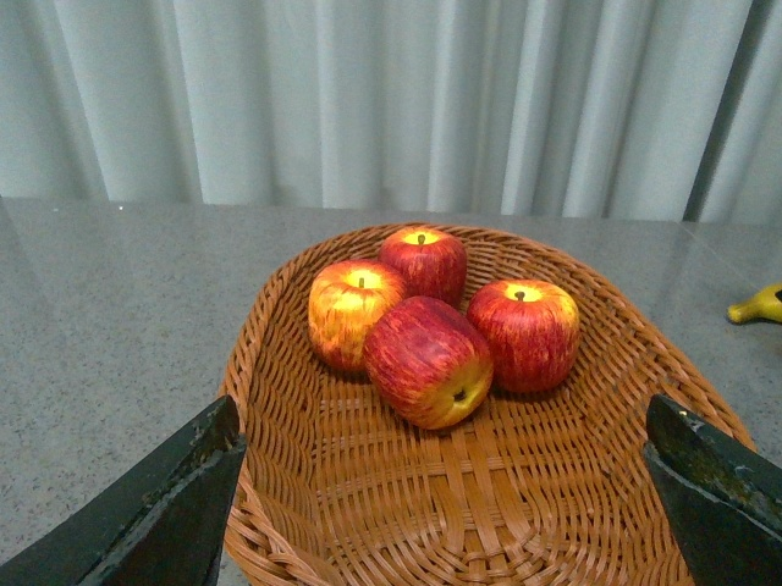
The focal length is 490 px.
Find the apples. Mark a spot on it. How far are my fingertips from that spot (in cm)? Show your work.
Where the fingertips would meet: pixel (434, 403), depth ~ 10.2 cm
Apples: pixel (428, 361), depth ~ 25.3 cm
Ahead = object depth - fingertip depth = 25.3 - 10.2 = 15.1 cm
Right of the fingertips ~ 1.0 cm
Down from the fingertips ~ 1.1 cm
Total distance = sqrt(ahead**2 + right**2 + down**2) = sqrt(15.1**2 + 1.0**2 + 1.1**2) = 15.2 cm
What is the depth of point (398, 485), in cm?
25.3
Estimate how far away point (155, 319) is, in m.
0.410
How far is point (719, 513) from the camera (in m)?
0.077
